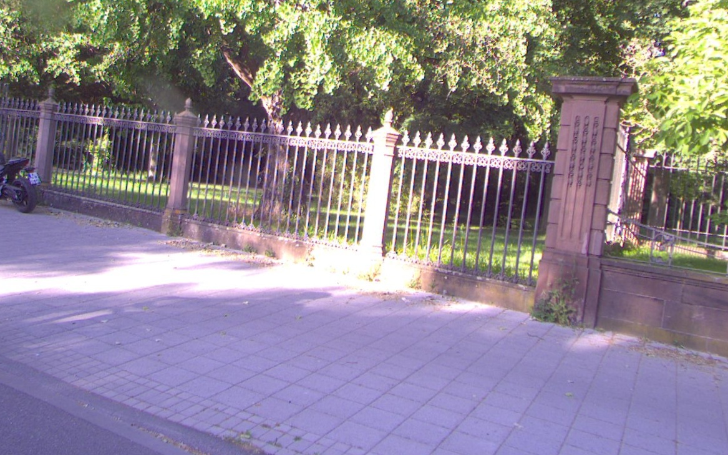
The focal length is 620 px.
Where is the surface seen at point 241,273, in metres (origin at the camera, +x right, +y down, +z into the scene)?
(-1.59, 0.57, 7.94)

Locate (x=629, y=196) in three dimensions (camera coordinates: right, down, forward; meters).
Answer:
(5.85, -0.69, 14.21)

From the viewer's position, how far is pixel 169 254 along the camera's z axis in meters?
8.57

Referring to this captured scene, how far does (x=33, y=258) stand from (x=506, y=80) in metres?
7.66

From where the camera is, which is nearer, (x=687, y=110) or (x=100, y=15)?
(x=687, y=110)

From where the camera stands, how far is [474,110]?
2346cm

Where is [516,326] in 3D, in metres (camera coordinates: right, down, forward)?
(1.64, 1.02, 6.92)

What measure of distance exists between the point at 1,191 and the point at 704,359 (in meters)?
10.7

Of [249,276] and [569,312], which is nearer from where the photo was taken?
[569,312]

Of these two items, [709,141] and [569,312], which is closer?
[709,141]

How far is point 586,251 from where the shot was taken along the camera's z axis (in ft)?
23.6

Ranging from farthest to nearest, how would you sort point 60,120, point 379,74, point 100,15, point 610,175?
point 60,120 → point 100,15 → point 379,74 → point 610,175

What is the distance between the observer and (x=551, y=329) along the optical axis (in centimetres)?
700

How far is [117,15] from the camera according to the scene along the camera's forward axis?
383 inches

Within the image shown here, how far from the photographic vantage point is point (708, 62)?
223 inches

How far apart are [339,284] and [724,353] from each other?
4.23 m

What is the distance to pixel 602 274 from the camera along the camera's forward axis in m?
7.19

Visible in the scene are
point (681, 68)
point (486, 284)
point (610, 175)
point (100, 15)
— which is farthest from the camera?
point (100, 15)

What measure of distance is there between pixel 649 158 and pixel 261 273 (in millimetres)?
9947

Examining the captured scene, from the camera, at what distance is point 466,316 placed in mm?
7092

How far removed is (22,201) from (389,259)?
6.73 m

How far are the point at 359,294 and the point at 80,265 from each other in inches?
136

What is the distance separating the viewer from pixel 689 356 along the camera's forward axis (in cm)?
657
